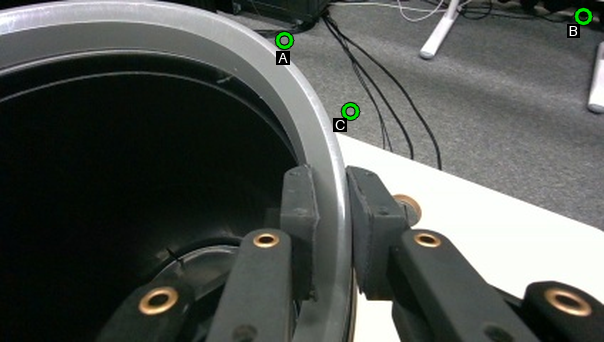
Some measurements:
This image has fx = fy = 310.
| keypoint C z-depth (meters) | 1.37 |
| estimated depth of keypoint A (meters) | 1.67 |
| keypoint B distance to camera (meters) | 1.67 |
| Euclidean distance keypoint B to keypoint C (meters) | 1.46 |
